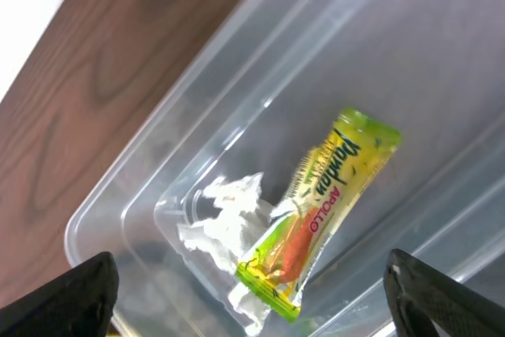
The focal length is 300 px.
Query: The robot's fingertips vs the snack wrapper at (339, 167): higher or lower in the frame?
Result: Lower
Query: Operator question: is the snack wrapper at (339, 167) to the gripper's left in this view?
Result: No
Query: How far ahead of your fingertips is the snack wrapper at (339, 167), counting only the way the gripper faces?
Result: About 9.9 cm
